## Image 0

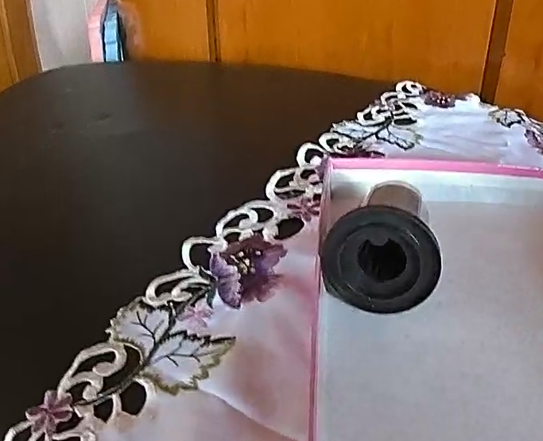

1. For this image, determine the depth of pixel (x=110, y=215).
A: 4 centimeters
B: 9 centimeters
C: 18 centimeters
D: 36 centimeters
D
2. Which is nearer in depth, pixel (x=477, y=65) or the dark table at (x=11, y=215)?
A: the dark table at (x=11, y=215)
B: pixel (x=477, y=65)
A
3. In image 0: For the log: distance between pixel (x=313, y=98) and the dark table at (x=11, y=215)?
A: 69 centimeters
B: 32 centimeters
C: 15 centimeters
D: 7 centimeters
B
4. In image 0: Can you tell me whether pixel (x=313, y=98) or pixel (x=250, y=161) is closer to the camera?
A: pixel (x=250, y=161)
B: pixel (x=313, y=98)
A
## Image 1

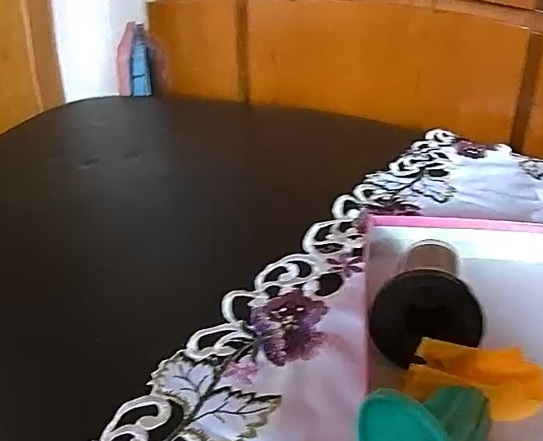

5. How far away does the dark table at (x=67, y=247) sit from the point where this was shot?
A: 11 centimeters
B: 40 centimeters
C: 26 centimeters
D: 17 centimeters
B
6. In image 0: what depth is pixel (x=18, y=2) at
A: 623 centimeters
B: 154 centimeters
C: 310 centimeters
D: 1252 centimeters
B
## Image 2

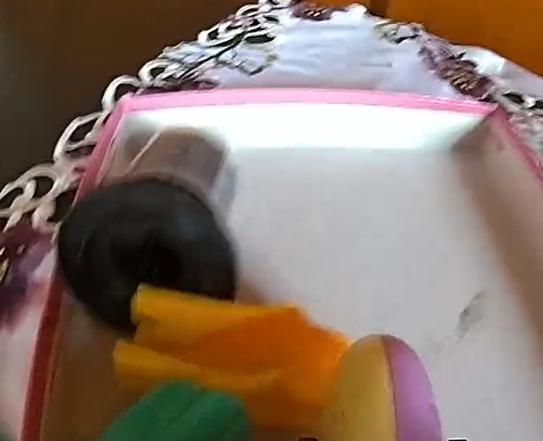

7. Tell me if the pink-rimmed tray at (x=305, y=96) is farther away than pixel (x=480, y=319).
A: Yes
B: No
A
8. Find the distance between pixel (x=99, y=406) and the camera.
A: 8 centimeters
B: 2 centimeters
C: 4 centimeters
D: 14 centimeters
D
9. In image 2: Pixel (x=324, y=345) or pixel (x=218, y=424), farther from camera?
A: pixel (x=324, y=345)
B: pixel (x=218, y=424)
A
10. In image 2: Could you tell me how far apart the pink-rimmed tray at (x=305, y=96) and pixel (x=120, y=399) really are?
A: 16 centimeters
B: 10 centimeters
A
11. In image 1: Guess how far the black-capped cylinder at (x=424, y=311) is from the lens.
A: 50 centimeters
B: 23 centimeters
B
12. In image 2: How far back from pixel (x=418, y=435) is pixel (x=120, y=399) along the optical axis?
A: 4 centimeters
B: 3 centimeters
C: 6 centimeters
C
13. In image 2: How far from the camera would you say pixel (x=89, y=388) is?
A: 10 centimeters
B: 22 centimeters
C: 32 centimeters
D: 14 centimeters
D
